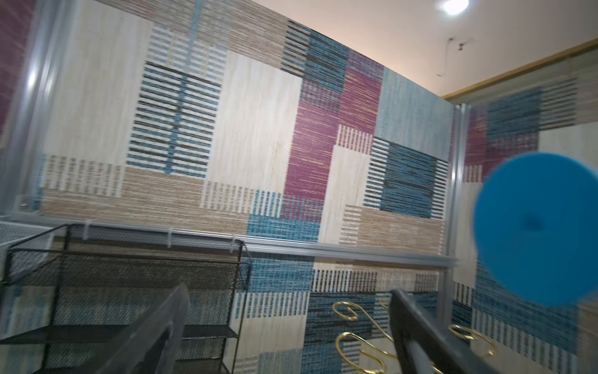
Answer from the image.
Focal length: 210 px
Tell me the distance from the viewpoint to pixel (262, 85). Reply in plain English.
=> In this image, the depth of pixel (262, 85) is roughly 21.1 inches.
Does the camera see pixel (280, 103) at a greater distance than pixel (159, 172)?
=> yes
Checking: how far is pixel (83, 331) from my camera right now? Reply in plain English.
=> The depth of pixel (83, 331) is 15.1 inches.
